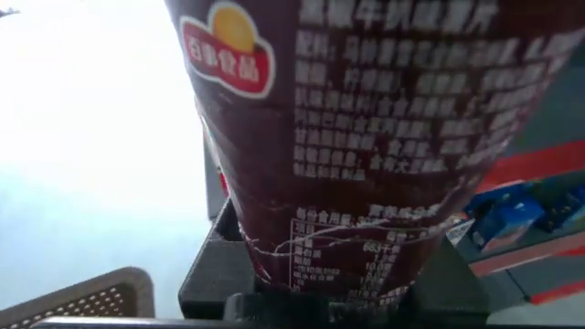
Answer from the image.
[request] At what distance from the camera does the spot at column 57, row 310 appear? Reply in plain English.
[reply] About 32.5 centimeters.
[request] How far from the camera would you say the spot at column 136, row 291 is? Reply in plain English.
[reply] Depth: 32.7 centimeters.
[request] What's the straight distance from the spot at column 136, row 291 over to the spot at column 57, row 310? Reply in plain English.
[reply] They're about 8.9 centimeters apart.
